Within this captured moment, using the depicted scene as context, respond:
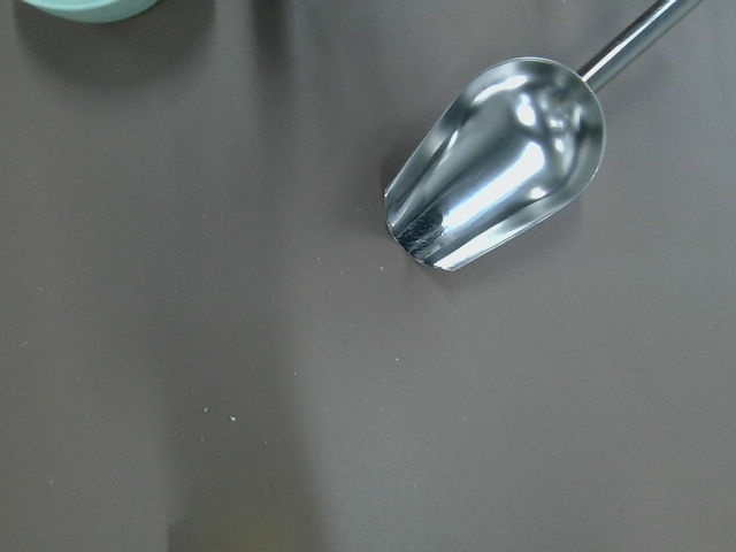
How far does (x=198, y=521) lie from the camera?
0.360m

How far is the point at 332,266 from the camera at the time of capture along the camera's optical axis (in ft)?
1.192

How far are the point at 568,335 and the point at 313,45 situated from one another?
0.265 meters

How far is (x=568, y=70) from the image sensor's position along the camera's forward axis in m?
0.325

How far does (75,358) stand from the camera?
0.359 meters

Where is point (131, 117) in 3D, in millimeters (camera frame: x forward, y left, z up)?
(362, 162, 106)

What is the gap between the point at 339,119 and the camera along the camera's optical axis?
1.195 ft

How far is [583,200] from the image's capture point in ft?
1.204

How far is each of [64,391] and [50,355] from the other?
0.026 meters

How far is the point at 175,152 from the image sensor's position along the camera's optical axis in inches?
14.25

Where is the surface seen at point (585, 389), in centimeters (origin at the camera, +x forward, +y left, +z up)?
(36.6, -14.9, -7.9)

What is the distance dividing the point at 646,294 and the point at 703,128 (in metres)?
0.123

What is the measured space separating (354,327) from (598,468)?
0.637 feet

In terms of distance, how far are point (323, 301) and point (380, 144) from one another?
0.115 meters

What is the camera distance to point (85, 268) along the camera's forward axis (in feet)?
1.181

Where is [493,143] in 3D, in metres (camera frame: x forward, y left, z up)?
(0.342, -0.080, 0.084)

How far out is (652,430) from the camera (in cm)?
36.7

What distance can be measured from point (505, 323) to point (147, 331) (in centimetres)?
24.4
